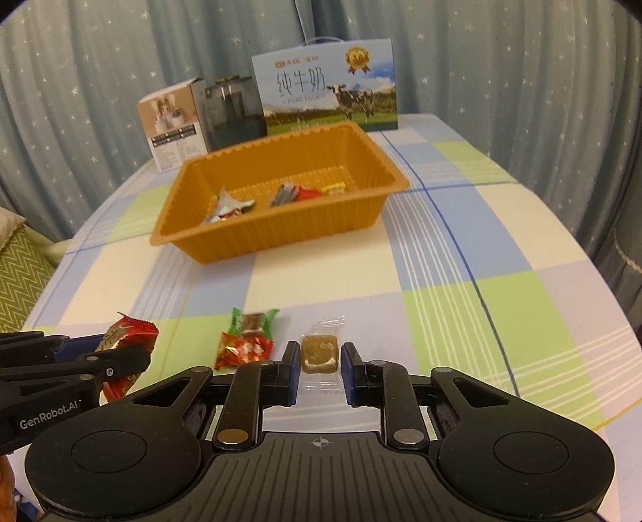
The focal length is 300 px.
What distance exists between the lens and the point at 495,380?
187 millimetres

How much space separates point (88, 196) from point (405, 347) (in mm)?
1228

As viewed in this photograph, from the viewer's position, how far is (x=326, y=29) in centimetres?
57.7

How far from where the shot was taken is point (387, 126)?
0.560 metres

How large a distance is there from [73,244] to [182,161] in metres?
0.301

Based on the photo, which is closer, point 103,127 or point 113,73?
point 113,73

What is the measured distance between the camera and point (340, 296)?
0.271 meters

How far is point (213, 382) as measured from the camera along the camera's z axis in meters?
0.085

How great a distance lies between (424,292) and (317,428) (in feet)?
0.491

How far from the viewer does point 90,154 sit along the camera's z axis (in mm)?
724

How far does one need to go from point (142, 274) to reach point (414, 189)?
1.239 ft

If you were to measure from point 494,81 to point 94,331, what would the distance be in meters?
1.024

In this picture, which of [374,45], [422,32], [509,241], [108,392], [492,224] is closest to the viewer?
[108,392]

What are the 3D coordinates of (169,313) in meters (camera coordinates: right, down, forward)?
(-0.156, 0.037, 0.285)

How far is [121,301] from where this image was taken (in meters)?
0.309

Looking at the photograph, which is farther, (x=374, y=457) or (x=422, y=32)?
(x=422, y=32)

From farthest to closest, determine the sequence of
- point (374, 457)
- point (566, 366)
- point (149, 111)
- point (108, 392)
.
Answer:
point (149, 111) → point (566, 366) → point (108, 392) → point (374, 457)

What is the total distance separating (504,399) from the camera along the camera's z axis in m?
0.065

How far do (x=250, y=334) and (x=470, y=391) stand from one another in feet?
0.614

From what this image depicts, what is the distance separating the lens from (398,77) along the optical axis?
644 millimetres

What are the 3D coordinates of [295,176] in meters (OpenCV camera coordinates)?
(-0.038, -0.153, 0.439)

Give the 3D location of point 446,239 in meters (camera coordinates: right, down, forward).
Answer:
(0.136, -0.041, 0.304)

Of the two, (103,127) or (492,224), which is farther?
(103,127)
